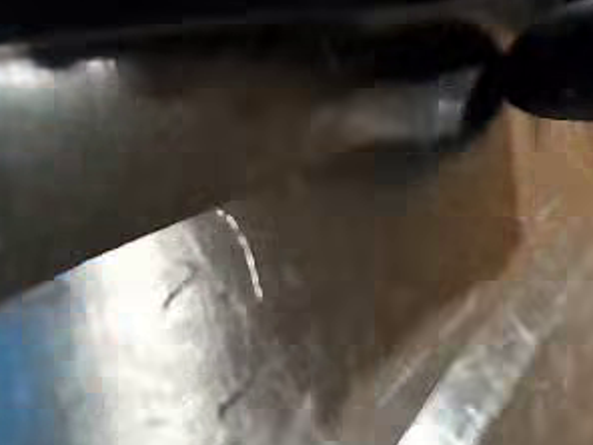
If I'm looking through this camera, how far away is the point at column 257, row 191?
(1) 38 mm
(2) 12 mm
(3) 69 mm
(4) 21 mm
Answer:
3
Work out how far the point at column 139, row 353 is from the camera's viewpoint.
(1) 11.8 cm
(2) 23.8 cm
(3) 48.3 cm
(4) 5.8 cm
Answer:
4
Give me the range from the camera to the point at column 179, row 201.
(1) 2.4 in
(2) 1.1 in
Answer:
1
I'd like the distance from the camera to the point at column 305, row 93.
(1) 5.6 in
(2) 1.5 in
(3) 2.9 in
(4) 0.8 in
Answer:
3
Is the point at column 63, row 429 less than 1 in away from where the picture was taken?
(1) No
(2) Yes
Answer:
1
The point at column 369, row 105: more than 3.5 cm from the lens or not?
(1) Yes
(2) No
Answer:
1
